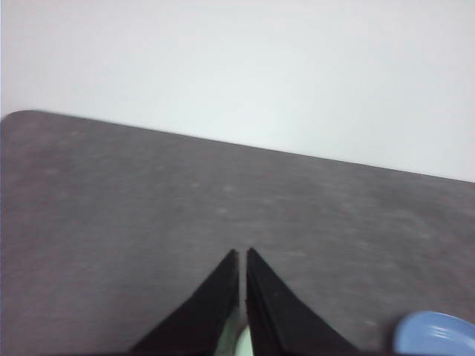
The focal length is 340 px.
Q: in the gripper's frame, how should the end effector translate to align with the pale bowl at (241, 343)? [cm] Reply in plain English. For a straight-on approach to the pale bowl at (241, 343), shift the end effector 0.3cm to the left and 24.0cm down.
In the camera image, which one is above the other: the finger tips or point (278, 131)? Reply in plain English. In the camera image, point (278, 131) is above the finger tips.
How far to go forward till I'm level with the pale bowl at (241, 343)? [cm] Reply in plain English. In the gripper's forward direction, the gap from the tips to the pale bowl at (241, 343) measures 19.0cm.
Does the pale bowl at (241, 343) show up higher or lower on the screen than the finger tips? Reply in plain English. The pale bowl at (241, 343) is lower in the image.
